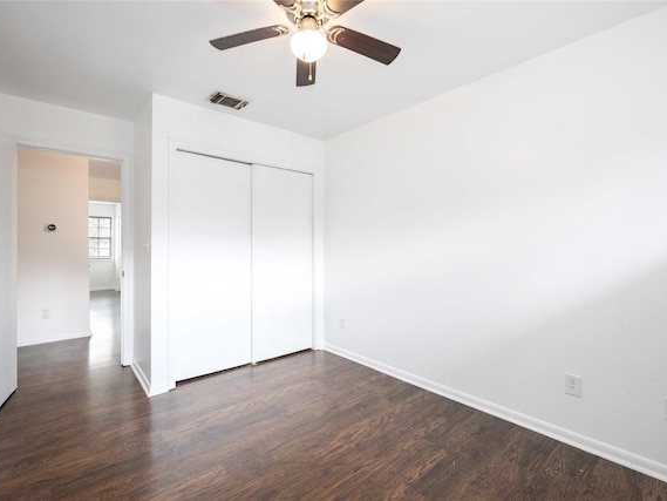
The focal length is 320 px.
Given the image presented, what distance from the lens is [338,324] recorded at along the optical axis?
11.9ft

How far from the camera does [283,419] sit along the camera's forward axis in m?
2.24

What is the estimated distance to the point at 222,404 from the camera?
243 cm

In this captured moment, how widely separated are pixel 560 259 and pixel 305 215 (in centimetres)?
243

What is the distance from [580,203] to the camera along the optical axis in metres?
2.04

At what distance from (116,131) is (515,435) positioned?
4.15 m

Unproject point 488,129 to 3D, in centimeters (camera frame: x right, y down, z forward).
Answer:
(115, -90, 243)

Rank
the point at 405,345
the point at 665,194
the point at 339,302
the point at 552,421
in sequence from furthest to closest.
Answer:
the point at 339,302, the point at 405,345, the point at 552,421, the point at 665,194

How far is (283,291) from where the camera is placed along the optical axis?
3504 mm

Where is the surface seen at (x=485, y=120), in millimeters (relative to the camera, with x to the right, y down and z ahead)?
(1135, -975, 2444)

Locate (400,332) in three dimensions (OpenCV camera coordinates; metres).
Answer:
(0.61, 0.76, 2.99)

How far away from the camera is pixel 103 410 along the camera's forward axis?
2.28m

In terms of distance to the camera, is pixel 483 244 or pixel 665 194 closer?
pixel 665 194

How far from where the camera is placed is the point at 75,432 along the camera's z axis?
200 cm

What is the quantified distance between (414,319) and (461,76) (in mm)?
1974

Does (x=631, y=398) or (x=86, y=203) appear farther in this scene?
(x=86, y=203)

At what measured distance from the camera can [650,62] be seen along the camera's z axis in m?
1.83

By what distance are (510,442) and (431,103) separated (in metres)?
2.56

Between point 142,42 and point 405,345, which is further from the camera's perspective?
point 405,345

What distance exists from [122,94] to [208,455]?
109 inches

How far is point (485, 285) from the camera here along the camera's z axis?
2445mm

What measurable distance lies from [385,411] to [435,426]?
361 mm

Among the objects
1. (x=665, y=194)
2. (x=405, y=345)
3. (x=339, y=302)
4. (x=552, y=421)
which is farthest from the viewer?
(x=339, y=302)
